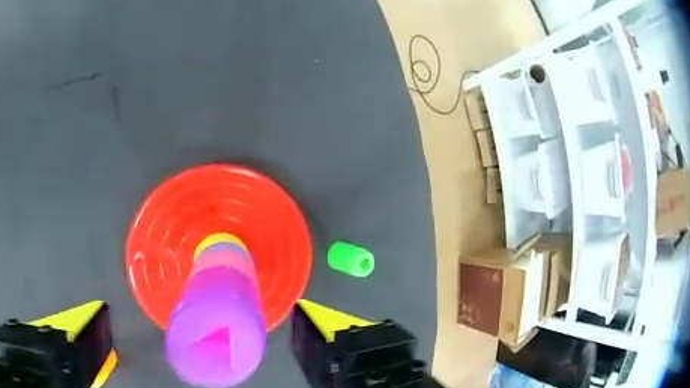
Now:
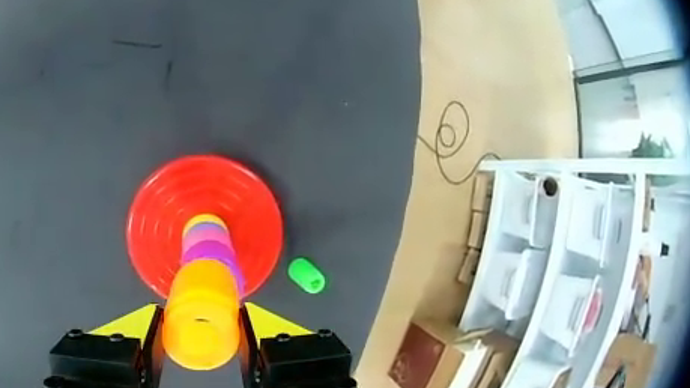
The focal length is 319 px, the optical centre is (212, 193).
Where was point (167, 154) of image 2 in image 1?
[146, 185]
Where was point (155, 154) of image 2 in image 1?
[134, 189]
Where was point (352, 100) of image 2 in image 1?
[321, 53]
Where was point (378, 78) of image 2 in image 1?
[338, 22]
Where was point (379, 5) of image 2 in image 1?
out of view
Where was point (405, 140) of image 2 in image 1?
[392, 74]
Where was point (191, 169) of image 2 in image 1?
[177, 190]
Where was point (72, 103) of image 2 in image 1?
[29, 168]
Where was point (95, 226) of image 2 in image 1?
[99, 291]
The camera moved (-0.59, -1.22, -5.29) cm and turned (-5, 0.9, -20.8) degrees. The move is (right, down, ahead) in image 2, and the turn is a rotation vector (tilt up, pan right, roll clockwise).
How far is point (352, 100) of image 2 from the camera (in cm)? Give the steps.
Match in image 1: (321, 53)
Lens distortion: too large to triangulate
Estimated depth: about 35.0 cm
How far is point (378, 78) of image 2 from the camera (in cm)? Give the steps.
Match in image 1: (338, 22)
Lens distortion: too large to triangulate
Estimated depth: about 34.8 cm
